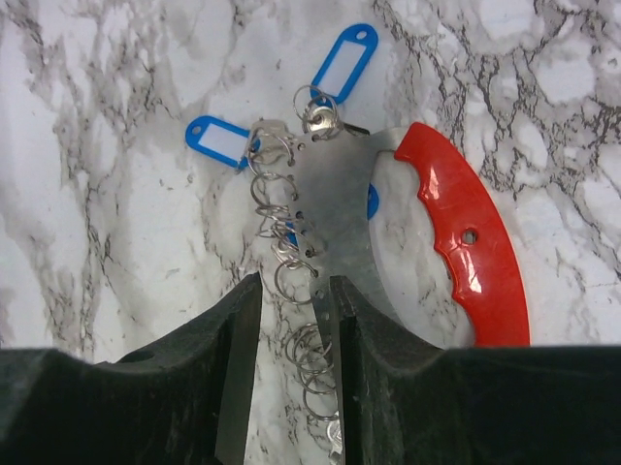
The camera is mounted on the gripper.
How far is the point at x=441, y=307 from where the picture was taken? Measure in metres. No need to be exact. 0.17 m
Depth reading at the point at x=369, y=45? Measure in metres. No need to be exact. 0.19 m
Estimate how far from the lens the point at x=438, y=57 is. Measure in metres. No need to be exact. 0.18 m
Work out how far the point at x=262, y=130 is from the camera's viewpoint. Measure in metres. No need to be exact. 0.21 m
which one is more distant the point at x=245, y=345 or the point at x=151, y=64 The point at x=151, y=64
